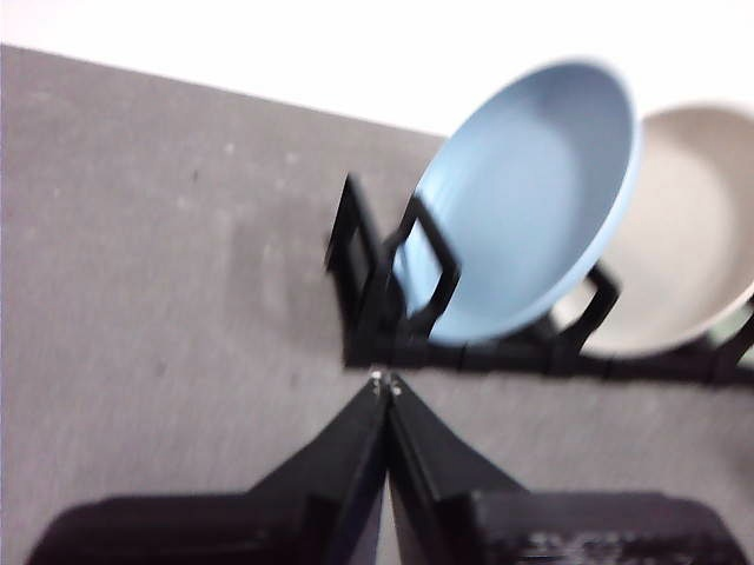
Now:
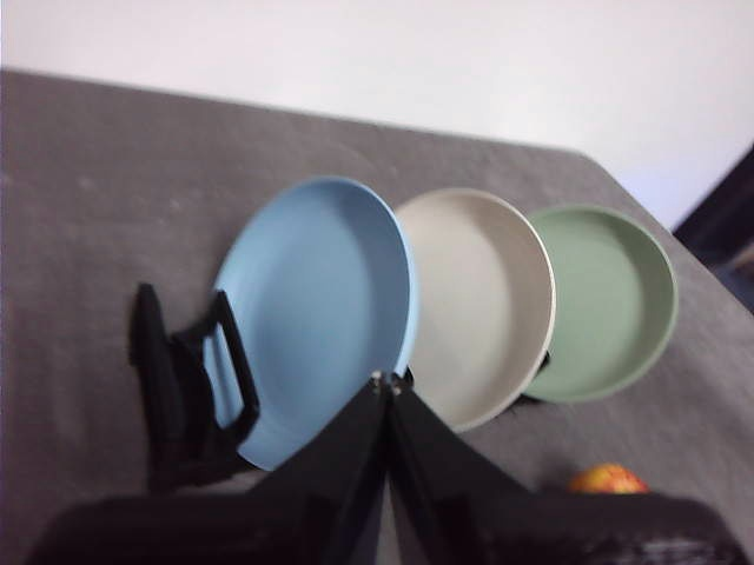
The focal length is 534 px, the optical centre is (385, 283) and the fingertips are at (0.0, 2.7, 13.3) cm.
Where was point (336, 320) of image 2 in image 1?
[530, 226]
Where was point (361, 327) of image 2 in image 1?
[559, 232]
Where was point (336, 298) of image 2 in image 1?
[534, 198]
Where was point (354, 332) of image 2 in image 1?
[550, 238]
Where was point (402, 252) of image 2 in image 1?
[629, 135]
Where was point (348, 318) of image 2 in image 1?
[544, 223]
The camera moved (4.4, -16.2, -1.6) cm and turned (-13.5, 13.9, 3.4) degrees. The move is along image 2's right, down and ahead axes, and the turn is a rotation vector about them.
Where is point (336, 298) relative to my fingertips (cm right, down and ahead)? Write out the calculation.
Same point in image 1: (534, 198)
Lens distortion: small
With the camera's turn undone = (534, 198) rotated by (13.5, -13.9, -3.4) degrees = (396, 61)
Shift in y = 61 - 298 = -237 px
Pixels from centre = 61 - 283 = -222 px
Depth = (focal length × move down - pixels from centre × move ahead) / shift = (534 × (-16.2) - (-222) × (-1.6)) / (-237) = (-8650.8 - 355.2) / (-237) = -9006 / (-237) = 38.0 cm
Right of the camera = (x - centre x) × depth / focal length = (336 - 385) × 38.0 / 534 = -3.5 cm
Down from the camera = (y - centre y) × depth / focal length = (298 - 283) × 38.0 / 534 = 1.1 cm
Offset = (right, down, depth) - fingertips = (-3.5, 1.1, 38.0) - (0.0, 2.7, 13.3) = (-3.5, -1.6, 24.7) cm
Would the fingertips close on that exact spot? no
